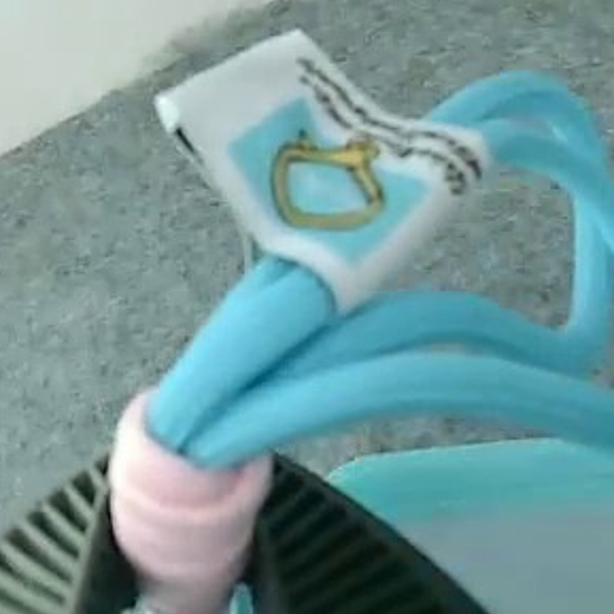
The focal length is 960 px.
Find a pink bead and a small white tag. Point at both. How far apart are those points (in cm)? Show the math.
Pink bead: pixel (183, 519), depth ~ 10.3 cm
Small white tag: pixel (338, 183), depth ~ 10.2 cm
Gap in the image plane ~ 4.0 cm
Depth gap = 10.3 - 10.2 = 0.1 cm
Straight-line distance = sqrt(gap in the image plane**2 + depth gap**2) = sqrt(4.0**2 + 0.1**2) = 4.0 cm
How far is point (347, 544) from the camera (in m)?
0.10
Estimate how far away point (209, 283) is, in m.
0.34
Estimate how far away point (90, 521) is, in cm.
10.8
